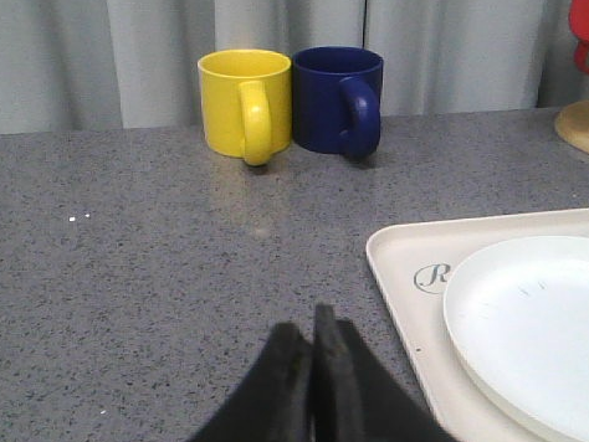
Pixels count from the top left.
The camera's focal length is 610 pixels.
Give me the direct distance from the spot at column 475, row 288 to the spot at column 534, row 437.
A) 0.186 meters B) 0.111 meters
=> B)
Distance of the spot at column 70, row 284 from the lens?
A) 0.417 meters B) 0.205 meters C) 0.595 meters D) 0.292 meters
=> A)
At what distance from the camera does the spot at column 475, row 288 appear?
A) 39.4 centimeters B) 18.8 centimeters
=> A)
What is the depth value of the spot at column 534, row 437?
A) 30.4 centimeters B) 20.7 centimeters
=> A)
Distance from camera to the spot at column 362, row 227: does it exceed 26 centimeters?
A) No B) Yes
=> B)
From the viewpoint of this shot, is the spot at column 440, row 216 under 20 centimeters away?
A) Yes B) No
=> B)
